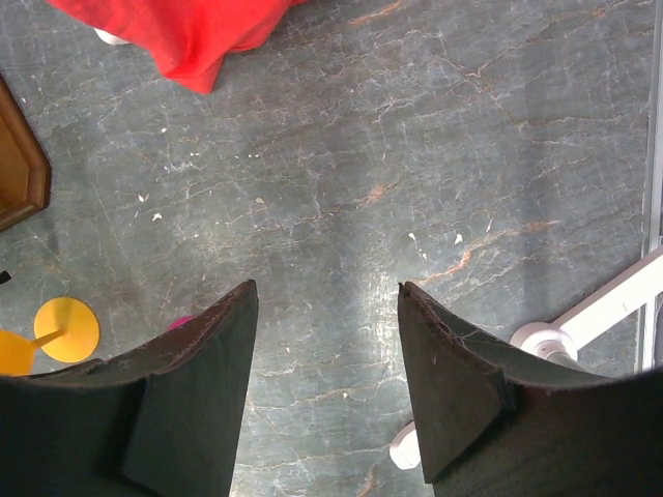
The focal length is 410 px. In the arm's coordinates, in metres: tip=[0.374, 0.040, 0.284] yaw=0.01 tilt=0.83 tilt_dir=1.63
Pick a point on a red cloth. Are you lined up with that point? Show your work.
Red cloth: pixel (188, 35)
Going straight down, the gripper lands at: (341, 249)
Error right in the image ≈ -0.127 m
Error up in the image ≈ 0.184 m
Image right, in the arm's axes = (cos(yaw), sin(yaw)) = (cos(0.01), sin(0.01)) = (1.000, 0.010)
Image up, in the arm's axes = (-sin(yaw), cos(yaw)) = (-0.010, 1.000)
Move = error right × image right + error up × image up = -0.127 × (1.000, 0.010) + 0.184 × (-0.010, 1.000) = (-0.129, 0.183) m
Goal = tip + move = (0.374, 0.040) + (-0.129, 0.183) = (0.245, 0.223) m
Length of the move = √((-0.129)² + 0.183²) = 0.224 m
Lined up (within 0.02 m)? 0.224 ≥ 0.02, so no
